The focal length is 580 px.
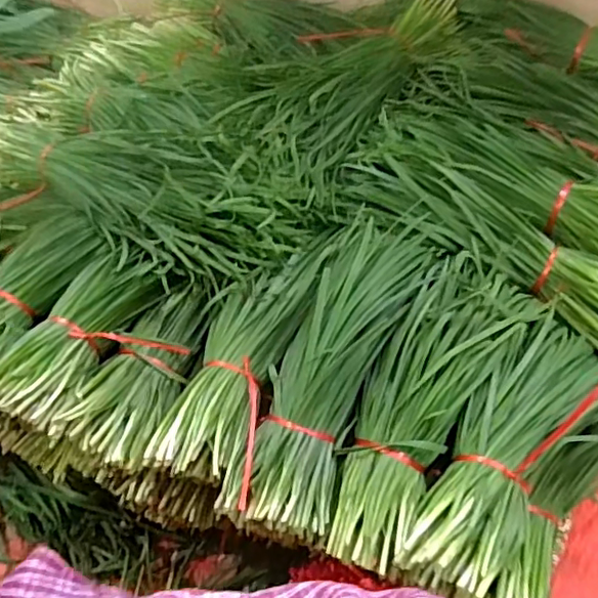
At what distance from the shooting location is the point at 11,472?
2.557 ft

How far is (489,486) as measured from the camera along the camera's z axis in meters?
0.56

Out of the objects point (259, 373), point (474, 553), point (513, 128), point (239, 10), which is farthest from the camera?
point (239, 10)

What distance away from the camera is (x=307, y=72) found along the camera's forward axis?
2.827 ft

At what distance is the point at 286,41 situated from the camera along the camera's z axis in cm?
104.7

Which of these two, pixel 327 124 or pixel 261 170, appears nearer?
pixel 261 170

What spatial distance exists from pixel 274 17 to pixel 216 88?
345 mm

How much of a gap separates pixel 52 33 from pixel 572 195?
46.15 inches

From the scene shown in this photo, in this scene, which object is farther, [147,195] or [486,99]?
[486,99]

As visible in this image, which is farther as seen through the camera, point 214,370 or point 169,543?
point 169,543

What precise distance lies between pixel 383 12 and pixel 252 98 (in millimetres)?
454

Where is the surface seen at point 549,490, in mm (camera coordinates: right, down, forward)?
(273, 209, 634)

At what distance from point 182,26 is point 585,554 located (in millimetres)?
1081

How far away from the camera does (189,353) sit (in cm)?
73.1

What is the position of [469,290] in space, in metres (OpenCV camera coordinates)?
(0.196, -0.010, 0.670)

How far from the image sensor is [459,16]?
99.8 cm

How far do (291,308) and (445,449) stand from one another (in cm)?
23.9

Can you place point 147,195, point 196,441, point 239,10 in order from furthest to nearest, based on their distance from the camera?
1. point 239,10
2. point 147,195
3. point 196,441

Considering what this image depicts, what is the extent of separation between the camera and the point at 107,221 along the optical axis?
780 millimetres

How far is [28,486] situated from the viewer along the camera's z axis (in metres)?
0.77

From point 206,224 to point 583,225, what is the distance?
1.536 ft

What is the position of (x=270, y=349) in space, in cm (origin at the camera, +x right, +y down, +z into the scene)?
(-3.3, 6.0, 69.1)

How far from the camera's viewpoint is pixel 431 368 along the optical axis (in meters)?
0.64
